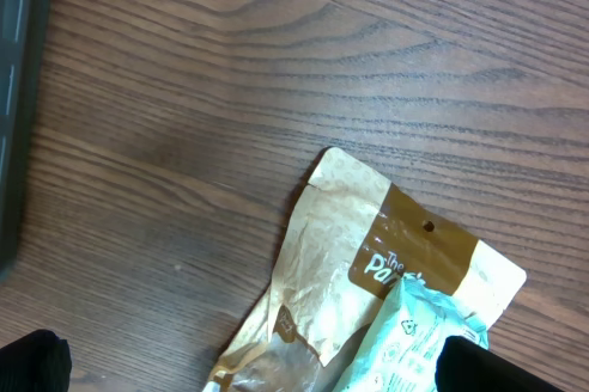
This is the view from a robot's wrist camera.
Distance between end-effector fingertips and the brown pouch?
The brown pouch is 0.145 meters away.
